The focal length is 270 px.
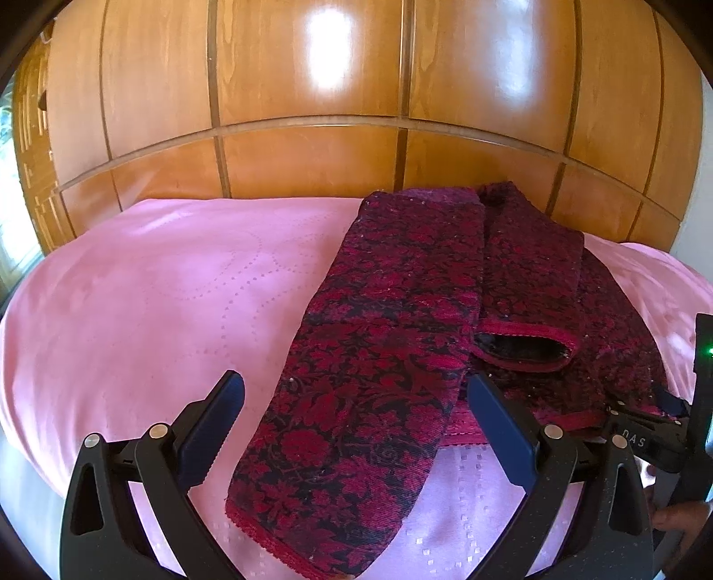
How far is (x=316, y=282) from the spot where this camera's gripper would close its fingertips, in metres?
0.159

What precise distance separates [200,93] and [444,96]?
46.9cm

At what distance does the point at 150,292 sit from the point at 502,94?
63.6 centimetres

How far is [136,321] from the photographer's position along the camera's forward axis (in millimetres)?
224

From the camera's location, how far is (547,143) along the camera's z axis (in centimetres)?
41.0

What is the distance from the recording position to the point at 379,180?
50.7 cm

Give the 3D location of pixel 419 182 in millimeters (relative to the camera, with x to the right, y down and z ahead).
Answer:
(120, -221, 504)

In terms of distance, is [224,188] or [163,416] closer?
[163,416]

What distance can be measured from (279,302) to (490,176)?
0.479 metres

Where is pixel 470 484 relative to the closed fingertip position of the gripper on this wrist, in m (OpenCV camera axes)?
(0.071, 0.084, 0.002)

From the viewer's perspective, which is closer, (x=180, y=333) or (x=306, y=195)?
(x=180, y=333)

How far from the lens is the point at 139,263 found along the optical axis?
11.97 inches

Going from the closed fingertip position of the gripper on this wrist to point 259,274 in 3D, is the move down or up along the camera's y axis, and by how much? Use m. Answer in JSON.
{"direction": "up", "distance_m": 0.057}

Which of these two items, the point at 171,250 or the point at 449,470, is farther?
the point at 171,250

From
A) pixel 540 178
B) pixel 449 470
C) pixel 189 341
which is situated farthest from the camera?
pixel 540 178

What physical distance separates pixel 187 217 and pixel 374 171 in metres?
0.360

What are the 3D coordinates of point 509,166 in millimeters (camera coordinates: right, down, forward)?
(308, -261, 459)

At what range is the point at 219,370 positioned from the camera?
0.630 ft

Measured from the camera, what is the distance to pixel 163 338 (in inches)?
8.28

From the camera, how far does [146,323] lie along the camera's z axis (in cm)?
22.3

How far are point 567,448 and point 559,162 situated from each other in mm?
629

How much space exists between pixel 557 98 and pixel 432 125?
287mm

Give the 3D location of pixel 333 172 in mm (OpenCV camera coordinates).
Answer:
(-47, -237, 501)

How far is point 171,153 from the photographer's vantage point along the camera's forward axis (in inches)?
17.87

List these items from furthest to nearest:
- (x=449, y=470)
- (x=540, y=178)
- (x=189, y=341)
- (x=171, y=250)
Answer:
(x=540, y=178) → (x=171, y=250) → (x=189, y=341) → (x=449, y=470)

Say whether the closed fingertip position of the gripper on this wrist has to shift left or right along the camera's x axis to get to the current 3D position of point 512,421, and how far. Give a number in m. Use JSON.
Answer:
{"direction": "right", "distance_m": 0.049}

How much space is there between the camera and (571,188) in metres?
0.465
